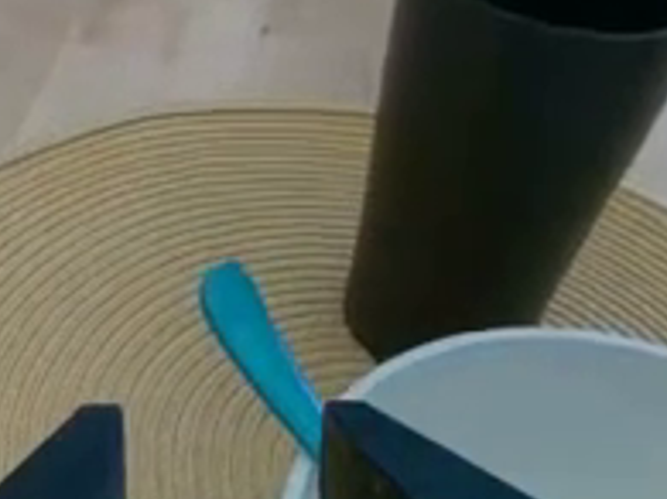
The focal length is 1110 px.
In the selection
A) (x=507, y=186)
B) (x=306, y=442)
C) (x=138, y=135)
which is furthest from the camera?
(x=138, y=135)

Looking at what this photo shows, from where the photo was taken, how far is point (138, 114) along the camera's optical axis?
16.83 inches

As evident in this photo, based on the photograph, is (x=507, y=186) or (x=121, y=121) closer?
(x=507, y=186)

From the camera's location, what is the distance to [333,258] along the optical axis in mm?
391

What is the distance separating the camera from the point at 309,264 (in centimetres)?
38.5

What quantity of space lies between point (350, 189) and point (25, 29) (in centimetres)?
16.0

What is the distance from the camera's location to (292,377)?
0.236 metres

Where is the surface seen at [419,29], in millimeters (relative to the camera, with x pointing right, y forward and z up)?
(20, 291, 56)

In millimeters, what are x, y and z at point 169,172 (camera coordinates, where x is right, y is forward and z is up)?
(-61, 405, 28)

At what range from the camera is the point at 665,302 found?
1.339 ft

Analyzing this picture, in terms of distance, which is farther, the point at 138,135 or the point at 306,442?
the point at 138,135

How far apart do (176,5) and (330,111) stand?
0.328ft

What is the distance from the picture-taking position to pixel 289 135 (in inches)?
17.21

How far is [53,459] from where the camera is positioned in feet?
0.290

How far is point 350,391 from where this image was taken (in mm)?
252

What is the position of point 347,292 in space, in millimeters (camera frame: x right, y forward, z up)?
(3, 367, -14)

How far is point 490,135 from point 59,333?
142 mm

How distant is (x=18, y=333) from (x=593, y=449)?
16.7 cm

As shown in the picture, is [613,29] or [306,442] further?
[613,29]

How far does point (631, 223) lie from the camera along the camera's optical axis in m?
0.438

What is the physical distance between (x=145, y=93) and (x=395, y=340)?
161 millimetres

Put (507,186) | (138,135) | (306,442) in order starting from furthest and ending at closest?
(138,135)
(507,186)
(306,442)

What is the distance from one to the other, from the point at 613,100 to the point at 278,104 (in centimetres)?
19.2
